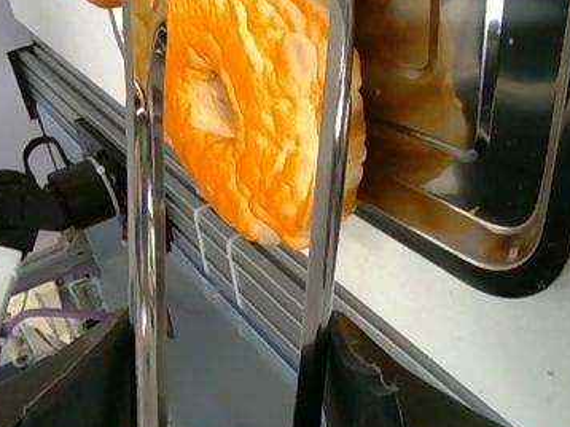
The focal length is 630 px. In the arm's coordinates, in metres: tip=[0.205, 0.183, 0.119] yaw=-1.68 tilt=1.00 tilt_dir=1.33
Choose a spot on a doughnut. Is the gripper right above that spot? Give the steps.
Doughnut: at (250, 0)
Spot straight below the gripper: (528, 173)
Offset right in the image ≈ -0.101 m
Offset up in the image ≈ 0.025 m
Image right, in the arm's axes = (cos(yaw), sin(yaw)) = (cos(-1.68), sin(-1.68)) = (-0.109, -0.994)
Image up, in the arm's axes = (-sin(yaw), cos(yaw)) = (0.994, -0.109)
Move = offset right × image right + offset up × image up = -0.101 × (-0.109, -0.994) + 0.025 × (0.994, -0.109) = (0.036, 0.098) m
New position = tip + move = (0.205, 0.183) + (0.036, 0.098) = (0.241, 0.281) m
Length of the move = √(0.036² + 0.098²) = 0.104 m
Lined up (within 0.02 m)? 0.104 ≥ 0.02, so no
